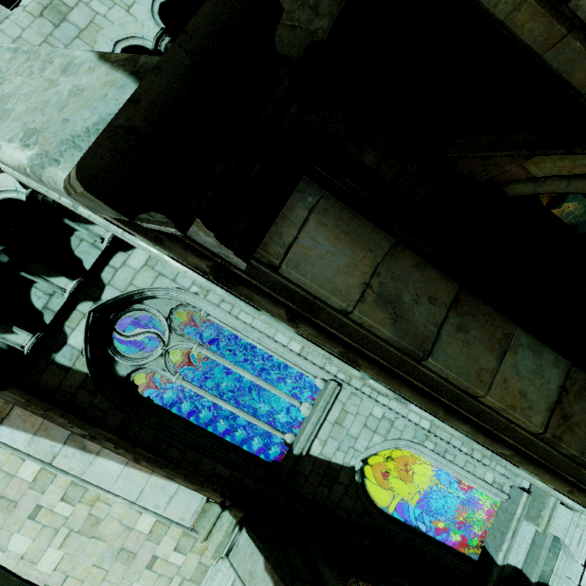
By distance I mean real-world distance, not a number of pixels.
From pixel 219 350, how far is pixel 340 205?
14.1 meters

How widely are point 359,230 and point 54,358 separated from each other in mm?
6973

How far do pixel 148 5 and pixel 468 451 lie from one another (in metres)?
12.2

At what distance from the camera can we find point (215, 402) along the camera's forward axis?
7008 millimetres

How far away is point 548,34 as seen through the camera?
4481 mm

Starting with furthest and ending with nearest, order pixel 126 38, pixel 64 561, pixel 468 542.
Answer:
pixel 468 542, pixel 64 561, pixel 126 38

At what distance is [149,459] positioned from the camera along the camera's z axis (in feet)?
20.2

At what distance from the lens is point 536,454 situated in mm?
1847

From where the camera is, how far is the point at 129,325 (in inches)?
430

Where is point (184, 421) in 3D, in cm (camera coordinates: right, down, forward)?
(-243, 287, 682)

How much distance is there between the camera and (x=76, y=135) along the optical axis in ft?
4.95

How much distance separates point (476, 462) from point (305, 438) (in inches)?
189

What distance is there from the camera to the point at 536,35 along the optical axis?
4.56 m

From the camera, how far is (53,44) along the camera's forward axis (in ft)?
17.3

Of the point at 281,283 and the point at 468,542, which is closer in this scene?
the point at 281,283

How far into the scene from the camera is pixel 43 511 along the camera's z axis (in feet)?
19.6

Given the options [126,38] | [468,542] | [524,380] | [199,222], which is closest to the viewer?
[199,222]

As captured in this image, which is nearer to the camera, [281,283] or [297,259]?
[297,259]

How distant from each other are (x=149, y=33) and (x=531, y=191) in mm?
8773

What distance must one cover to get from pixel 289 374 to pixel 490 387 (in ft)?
46.9

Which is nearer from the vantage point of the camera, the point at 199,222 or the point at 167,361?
the point at 199,222

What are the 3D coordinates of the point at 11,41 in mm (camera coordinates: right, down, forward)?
(-4778, -4284, 5128)

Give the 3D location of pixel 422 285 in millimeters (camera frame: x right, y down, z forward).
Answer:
(678, -38, 1576)
